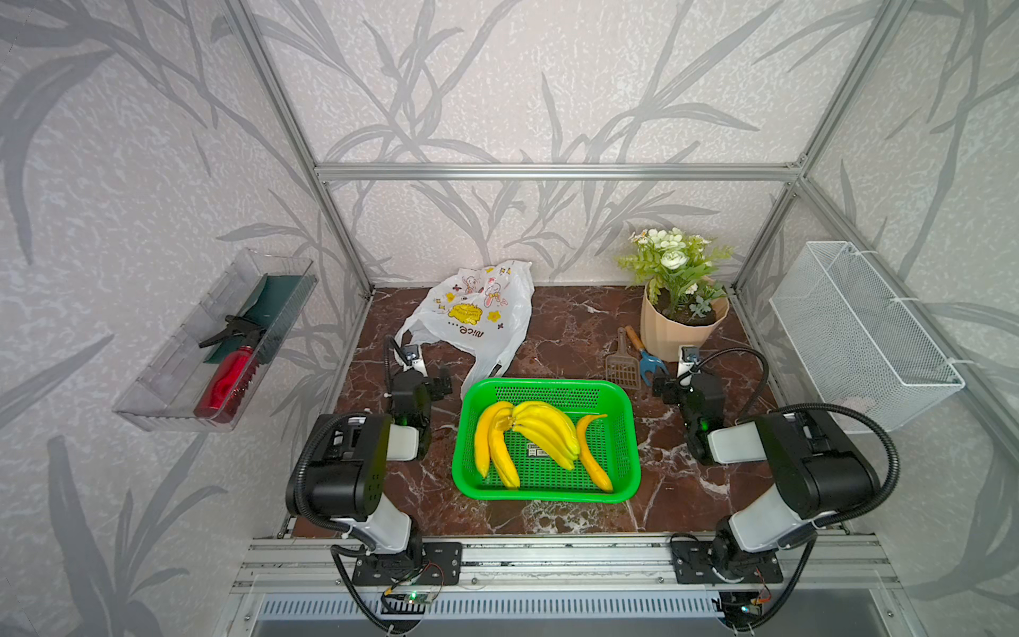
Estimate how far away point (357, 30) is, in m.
0.754
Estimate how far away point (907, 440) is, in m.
0.714
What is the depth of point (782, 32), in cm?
76.2
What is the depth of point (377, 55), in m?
0.785
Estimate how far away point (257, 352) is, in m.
0.622
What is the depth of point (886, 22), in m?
0.721
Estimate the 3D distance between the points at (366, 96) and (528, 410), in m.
0.769
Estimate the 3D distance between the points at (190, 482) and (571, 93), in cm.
101.9
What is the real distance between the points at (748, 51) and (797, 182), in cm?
34.6
